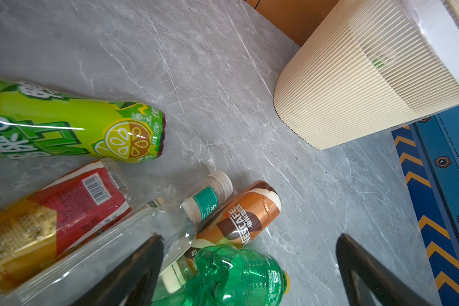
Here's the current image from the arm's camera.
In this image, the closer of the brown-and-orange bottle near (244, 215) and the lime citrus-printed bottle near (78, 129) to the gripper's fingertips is the brown-and-orange bottle.
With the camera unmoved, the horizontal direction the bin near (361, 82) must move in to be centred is left.
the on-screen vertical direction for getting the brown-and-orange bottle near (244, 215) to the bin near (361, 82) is up
